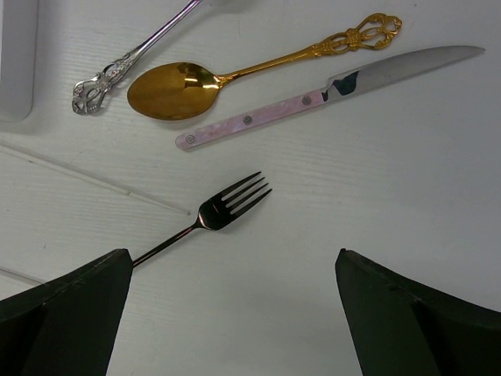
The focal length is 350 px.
Query: Would the ornate silver handle be cut away before the middle if you cropped the photo bit by bit from its right side?
Result: No
Query: In the camera's view, which direction should the gripper travel to reach the ornate silver handle, left or right?
Result: Left
